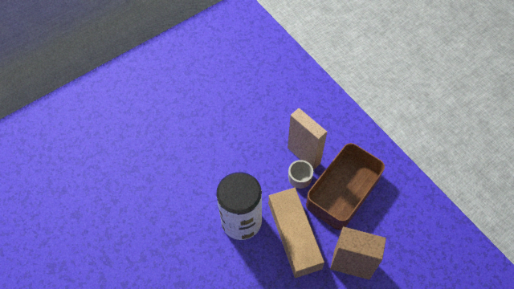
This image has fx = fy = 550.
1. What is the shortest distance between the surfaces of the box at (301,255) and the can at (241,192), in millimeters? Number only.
18
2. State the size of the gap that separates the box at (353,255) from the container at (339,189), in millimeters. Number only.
34
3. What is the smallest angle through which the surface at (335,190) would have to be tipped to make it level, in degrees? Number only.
0
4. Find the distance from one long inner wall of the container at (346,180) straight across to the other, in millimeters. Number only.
73
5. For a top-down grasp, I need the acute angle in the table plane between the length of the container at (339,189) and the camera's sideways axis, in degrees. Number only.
53
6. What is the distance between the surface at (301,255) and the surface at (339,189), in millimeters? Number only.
149
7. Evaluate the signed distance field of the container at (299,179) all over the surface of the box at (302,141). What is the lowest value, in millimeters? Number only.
5
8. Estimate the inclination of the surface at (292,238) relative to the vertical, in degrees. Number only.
90
